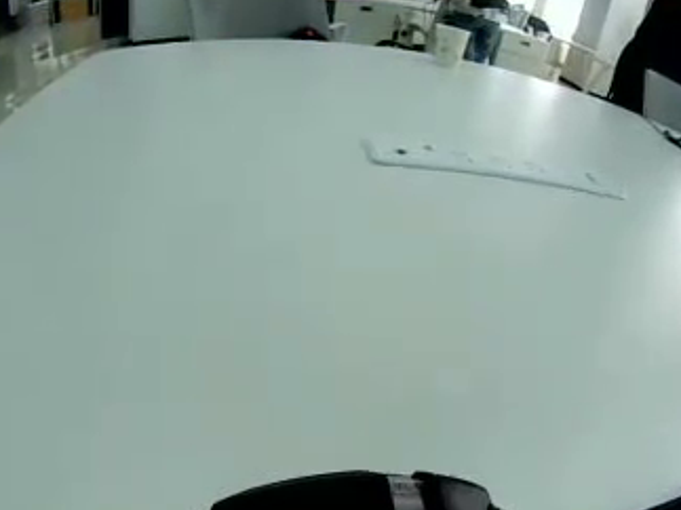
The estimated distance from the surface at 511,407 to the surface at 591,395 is 55 mm.
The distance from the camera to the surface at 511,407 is 196 mm.
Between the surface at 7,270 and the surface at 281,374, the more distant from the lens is the surface at 7,270.
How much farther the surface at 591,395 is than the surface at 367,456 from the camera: 37 mm.
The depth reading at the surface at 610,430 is 188 mm.
